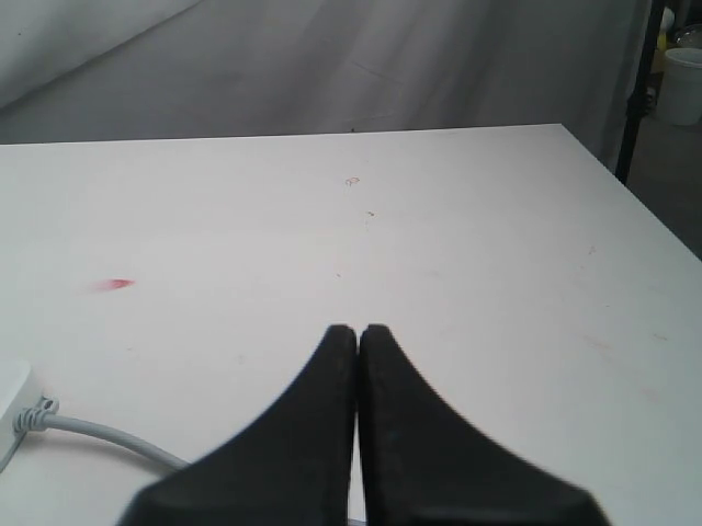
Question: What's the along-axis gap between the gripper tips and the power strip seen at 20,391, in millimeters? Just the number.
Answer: 154

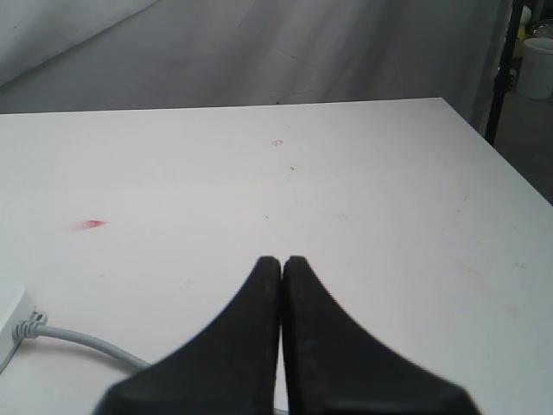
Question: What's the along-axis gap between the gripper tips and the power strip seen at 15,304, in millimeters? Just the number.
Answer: 157

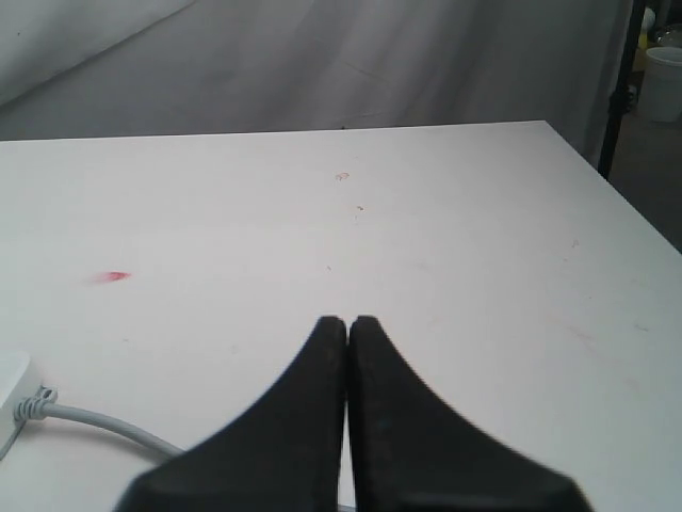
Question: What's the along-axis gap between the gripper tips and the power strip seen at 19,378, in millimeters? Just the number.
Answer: 155

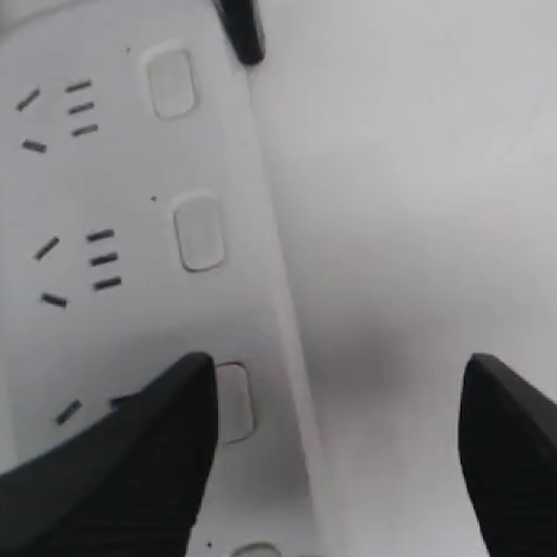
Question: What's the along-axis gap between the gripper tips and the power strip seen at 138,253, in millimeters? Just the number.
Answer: 40

